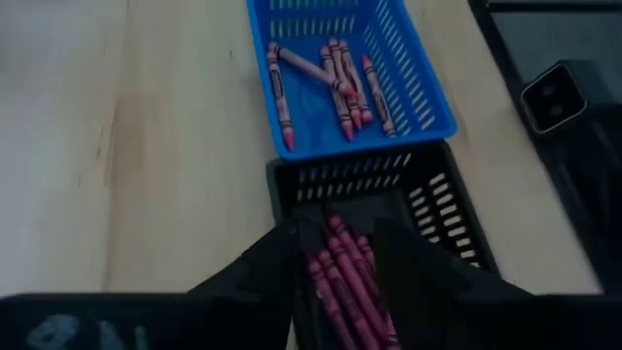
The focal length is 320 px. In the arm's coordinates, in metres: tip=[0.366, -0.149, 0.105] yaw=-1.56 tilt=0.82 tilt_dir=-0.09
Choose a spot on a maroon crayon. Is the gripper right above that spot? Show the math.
Maroon crayon: pixel (323, 287)
Going straight down, the gripper lands at: (311, 280)
Error right in the picture ≈ 0.007 m
Error up in the picture ≈ -0.004 m
Picture right, in the arm's axes = (cos(yaw), sin(yaw)) = (cos(-1.56), sin(-1.56)) = (0.011, -1.000)
Picture up, in the arm's axes = (-sin(yaw), cos(yaw)) = (1.000, 0.011)
Move = error right · picture right + error up · picture up = 0.007 · (0.011, -1.000) + (-0.004) · (1.000, 0.011) = (-0.004, -0.007) m
Goal = tip + move = (0.366, -0.149) + (-0.004, -0.007) = (0.362, -0.156) m
Distance to move = √((-0.004)² + (-0.007)²) = 0.008 m
Lined up (within 0.02 m)? 0.008 < 0.02, so yes
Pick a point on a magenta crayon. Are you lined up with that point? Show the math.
Magenta crayon: pixel (327, 58)
Going straight down, the gripper lands at: (311, 280)
Error right in the picture ≈ 0.010 m
Error up in the picture ≈ 0.178 m
Picture right, in the arm's axes = (cos(yaw), sin(yaw)) = (cos(-1.56), sin(-1.56)) = (0.011, -1.000)
Picture up, in the arm's axes = (-sin(yaw), cos(yaw)) = (1.000, 0.011)
Move = error right · picture right + error up · picture up = 0.010 · (0.011, -1.000) + 0.178 · (1.000, 0.011) = (0.178, -0.008) m
Goal = tip + move = (0.366, -0.149) + (0.178, -0.008) = (0.544, -0.157) m
Distance to move = √(0.178² + (-0.008)²) = 0.178 m
Lined up (within 0.02 m)? 0.178 ≥ 0.02, so no
